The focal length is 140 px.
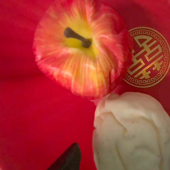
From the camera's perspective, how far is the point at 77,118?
14.5 centimetres

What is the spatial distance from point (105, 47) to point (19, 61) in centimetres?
8.3

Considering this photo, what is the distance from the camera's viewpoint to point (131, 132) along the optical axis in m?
0.079

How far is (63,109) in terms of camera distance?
0.145 metres

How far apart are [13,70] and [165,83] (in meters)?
0.132

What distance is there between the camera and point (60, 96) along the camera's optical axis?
145 mm

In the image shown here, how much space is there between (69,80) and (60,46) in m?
0.018

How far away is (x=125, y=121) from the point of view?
0.083m

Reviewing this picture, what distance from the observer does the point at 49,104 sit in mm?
142

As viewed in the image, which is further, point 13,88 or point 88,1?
point 13,88

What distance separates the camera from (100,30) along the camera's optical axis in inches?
3.22

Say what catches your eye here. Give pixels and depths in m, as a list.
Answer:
- beige pear (130, 120): 0.083 m
- red apple (81, 45): 0.085 m

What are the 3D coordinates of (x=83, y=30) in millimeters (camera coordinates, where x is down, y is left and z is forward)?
(-30, 0, 84)

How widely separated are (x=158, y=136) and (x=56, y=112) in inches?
3.66

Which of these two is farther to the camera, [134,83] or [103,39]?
[134,83]

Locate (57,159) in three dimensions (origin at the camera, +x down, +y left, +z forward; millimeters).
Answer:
(37, 13, 89)

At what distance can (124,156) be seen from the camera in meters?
0.078
